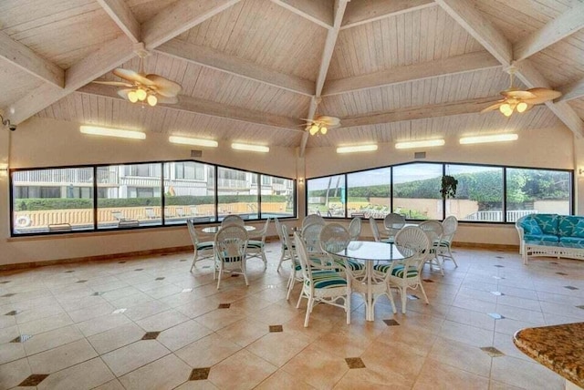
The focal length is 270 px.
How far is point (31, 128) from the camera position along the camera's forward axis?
17.6ft

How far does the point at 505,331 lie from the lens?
9.47ft

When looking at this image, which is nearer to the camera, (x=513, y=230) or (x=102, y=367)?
(x=102, y=367)

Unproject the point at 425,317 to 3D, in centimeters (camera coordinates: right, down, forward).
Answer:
(158, 145, 321)

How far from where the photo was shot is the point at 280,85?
5590 mm

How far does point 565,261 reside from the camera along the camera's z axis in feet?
18.7

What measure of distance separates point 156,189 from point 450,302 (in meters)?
6.64

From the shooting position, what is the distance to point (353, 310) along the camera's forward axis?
3.42 meters

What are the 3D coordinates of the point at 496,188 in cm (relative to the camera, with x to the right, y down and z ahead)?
(550, -18, 729)

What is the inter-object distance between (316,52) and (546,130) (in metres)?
5.97

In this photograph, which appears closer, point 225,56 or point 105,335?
point 105,335

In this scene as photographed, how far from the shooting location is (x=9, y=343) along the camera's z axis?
270 cm

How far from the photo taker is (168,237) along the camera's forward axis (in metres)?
6.90

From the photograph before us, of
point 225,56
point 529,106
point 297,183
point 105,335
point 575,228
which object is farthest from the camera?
point 297,183

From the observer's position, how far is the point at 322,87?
6.01 m

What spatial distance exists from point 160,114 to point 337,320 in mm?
5777

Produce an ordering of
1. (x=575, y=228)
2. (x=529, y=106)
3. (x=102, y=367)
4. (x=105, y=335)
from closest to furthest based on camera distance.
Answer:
(x=102, y=367), (x=105, y=335), (x=529, y=106), (x=575, y=228)

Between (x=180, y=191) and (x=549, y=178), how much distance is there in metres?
9.52

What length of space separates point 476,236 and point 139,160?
888 cm

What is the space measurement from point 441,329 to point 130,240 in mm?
6476

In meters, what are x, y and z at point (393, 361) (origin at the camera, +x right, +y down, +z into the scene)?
(0.89, 1.46, 2.38)

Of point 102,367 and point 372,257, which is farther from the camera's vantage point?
point 372,257

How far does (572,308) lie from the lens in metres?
3.43
